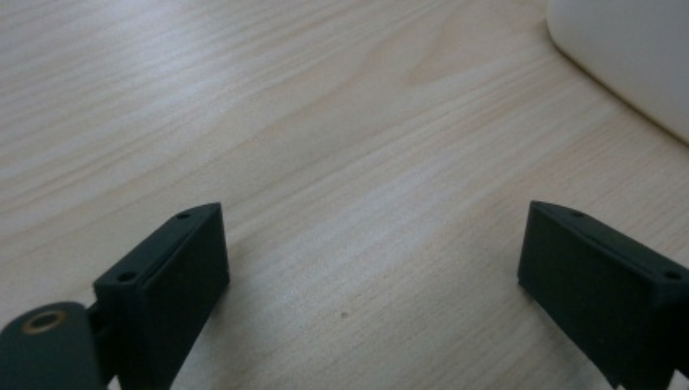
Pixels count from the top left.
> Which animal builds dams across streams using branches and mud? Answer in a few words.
The beaver.
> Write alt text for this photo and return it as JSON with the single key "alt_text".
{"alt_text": "Two dark gripper fingers held apart over a light wood-grain surface, with part of a pale object in the top right corner."}
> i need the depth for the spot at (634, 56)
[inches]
5 inches.
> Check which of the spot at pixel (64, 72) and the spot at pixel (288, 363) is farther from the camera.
The spot at pixel (64, 72).
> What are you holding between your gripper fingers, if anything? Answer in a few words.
Nothing, the gripper is empty.
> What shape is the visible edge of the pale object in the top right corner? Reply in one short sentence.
Its visible lower edge has a rounded corner that runs into a fairly straight side.
